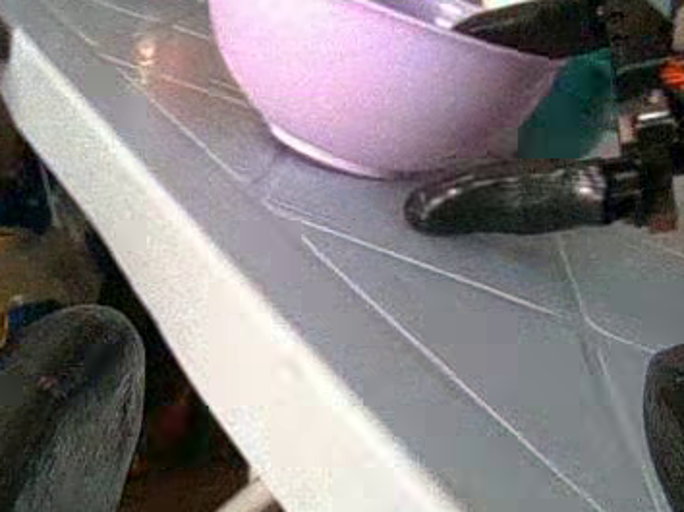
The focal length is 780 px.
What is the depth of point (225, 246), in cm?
23.0
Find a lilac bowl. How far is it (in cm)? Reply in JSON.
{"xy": [342, 51], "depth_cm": 25.4}
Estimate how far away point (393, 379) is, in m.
0.185
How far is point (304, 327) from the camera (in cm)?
20.0
